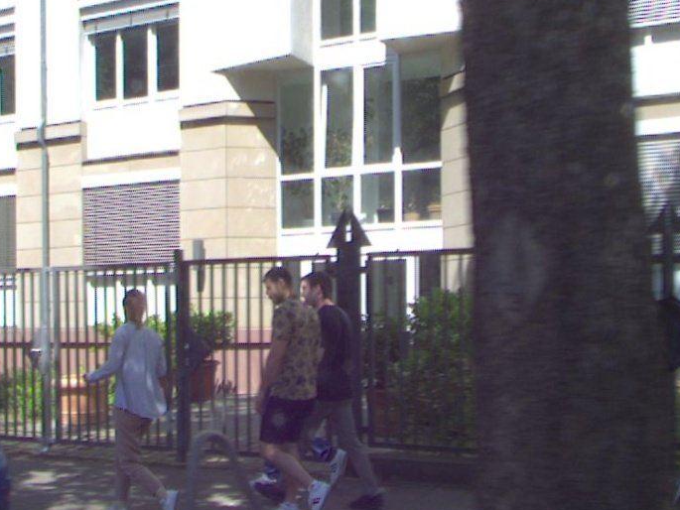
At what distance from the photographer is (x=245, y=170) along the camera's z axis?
53.9 ft

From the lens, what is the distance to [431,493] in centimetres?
799

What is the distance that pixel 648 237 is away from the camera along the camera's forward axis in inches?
146

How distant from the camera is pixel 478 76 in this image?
3877 millimetres

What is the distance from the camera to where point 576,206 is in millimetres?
3622

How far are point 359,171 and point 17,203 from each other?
6.90 m

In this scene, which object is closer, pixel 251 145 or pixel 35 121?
pixel 251 145

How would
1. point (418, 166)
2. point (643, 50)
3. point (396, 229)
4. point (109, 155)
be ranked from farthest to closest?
point (418, 166), point (109, 155), point (396, 229), point (643, 50)

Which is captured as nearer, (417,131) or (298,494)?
(298,494)

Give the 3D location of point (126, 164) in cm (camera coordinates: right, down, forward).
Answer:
(-381, -156, 1723)

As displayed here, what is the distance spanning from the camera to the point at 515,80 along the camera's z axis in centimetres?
373

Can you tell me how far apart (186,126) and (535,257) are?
13.7 m

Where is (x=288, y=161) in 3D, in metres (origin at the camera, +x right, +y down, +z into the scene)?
(-0.92, -1.55, 17.04)

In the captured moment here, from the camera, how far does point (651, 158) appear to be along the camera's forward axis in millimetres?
3920

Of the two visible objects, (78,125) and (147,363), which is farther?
(78,125)

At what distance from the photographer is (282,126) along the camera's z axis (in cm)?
1680

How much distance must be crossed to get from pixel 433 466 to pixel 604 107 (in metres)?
5.19

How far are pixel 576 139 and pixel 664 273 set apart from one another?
59 centimetres

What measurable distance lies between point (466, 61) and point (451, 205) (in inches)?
444

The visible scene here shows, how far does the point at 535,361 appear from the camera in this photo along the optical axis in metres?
3.62

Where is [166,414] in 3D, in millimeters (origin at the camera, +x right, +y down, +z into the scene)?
(-1247, 1093, 6831)

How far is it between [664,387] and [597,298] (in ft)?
1.35

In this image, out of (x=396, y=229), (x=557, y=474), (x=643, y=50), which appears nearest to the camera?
(x=557, y=474)
